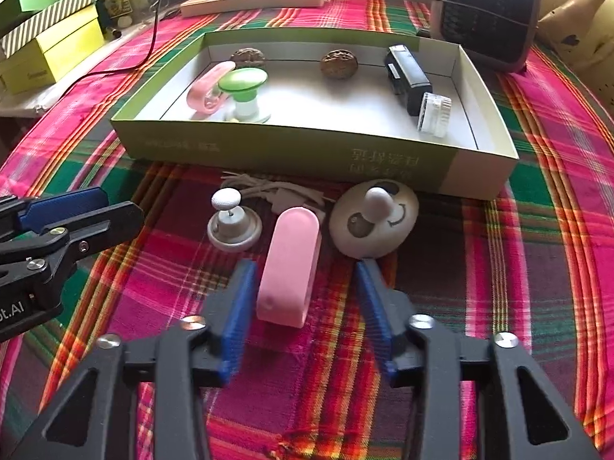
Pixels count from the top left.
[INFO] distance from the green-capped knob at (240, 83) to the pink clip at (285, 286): 129 mm
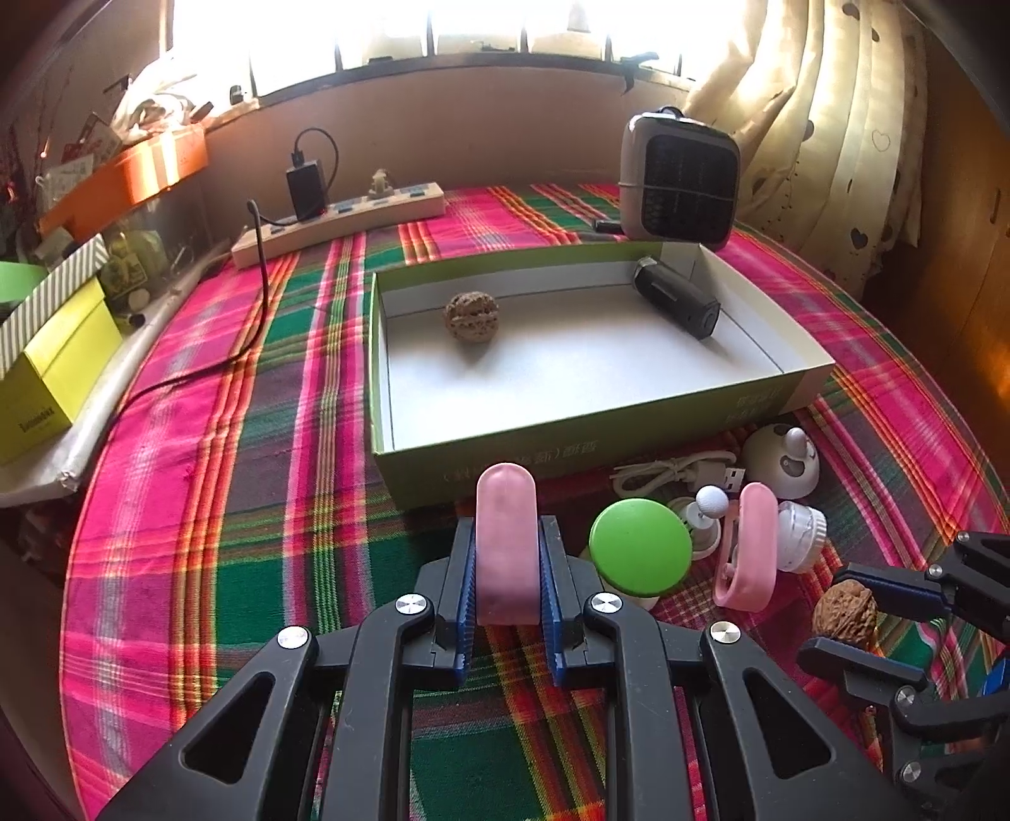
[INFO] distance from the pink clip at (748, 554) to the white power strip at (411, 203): 426 mm
